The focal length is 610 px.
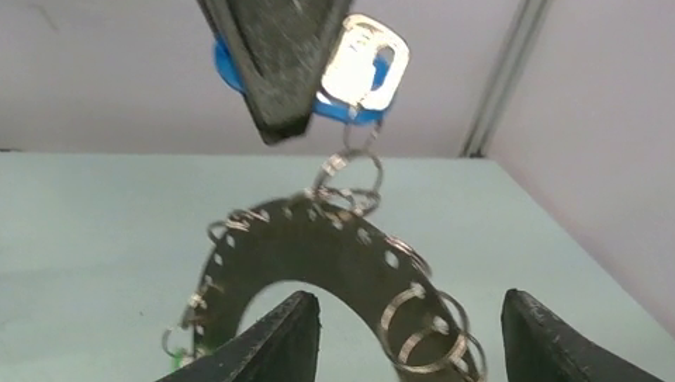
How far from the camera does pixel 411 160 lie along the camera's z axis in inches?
33.84

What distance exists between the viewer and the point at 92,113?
74.0 cm

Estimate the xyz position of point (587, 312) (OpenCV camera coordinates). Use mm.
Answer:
(284, 138, 651)

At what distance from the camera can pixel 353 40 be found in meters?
0.17

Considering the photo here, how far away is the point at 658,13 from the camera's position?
2.271 ft

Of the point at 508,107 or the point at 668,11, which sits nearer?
the point at 668,11

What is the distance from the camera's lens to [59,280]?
20.63 inches

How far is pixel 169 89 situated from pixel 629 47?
56.5 centimetres

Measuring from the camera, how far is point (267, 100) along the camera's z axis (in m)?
0.15

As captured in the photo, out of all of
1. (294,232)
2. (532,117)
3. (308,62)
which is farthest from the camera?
(532,117)

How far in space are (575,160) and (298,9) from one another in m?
0.73

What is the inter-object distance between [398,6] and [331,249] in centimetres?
68.6

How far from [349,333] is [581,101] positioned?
1.561 feet

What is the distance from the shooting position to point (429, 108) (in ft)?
3.03

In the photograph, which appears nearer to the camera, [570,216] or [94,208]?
[94,208]

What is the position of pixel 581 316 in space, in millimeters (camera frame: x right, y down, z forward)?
(273, 140, 640)

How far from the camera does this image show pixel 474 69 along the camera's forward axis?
91.1cm
